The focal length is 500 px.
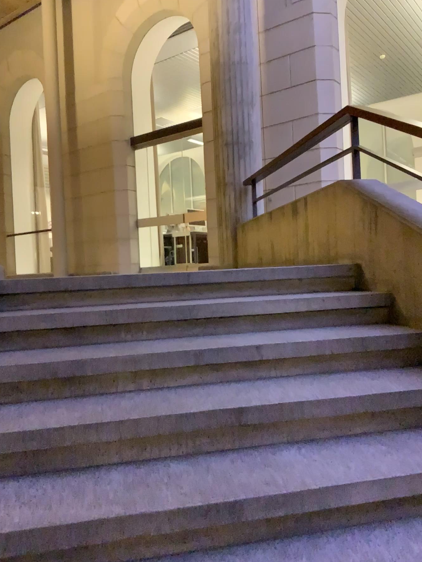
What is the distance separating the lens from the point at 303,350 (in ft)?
6.94

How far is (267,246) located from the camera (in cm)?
440

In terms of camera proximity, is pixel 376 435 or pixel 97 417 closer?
pixel 97 417

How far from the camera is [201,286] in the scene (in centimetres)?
268

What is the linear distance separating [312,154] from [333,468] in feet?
8.93

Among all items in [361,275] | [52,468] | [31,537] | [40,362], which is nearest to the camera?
[31,537]

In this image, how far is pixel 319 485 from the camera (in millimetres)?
1444

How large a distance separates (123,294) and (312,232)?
1523 millimetres

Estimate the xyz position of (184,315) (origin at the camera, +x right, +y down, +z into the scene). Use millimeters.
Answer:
(-123, 161, 2379)

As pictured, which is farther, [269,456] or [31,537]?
[269,456]

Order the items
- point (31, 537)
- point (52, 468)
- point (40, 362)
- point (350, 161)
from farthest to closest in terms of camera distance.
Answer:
point (350, 161)
point (40, 362)
point (52, 468)
point (31, 537)

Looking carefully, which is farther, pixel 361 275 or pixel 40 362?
pixel 361 275

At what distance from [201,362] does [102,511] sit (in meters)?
0.80

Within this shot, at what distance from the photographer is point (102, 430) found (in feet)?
5.43

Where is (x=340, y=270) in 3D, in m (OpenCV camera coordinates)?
(0.73, -0.06, 2.83)

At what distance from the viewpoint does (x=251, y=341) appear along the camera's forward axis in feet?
6.86

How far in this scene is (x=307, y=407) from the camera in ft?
5.90

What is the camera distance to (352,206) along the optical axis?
9.43 ft

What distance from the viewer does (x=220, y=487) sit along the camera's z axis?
1435 mm

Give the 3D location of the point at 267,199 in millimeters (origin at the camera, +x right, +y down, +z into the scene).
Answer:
(512, -737, 4541)

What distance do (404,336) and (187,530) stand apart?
1.32 metres

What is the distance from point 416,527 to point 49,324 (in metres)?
1.65

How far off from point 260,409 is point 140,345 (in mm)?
612
